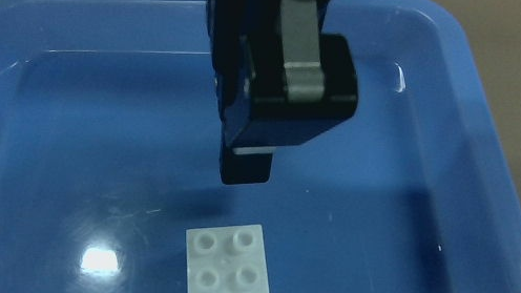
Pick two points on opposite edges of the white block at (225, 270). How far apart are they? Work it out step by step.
Actual span ≈ 3.1 cm
Opposite edges: (188, 273), (266, 267)
Span in the image = √((266 - 188)² + (273 - 267)²) = 78 px
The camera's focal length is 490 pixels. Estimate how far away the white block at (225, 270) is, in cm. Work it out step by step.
Distance from the camera = focal length × actual span / span in the image = 490 × 3.1 / 78 = 19.5 cm
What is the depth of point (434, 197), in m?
0.233
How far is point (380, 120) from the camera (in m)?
0.260
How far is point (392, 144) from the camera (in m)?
0.252
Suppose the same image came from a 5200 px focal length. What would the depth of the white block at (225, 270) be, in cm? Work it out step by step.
Distance from the camera = focal length × actual span / span in the image = 5200 × 3.1 / 78 = 206.7 cm
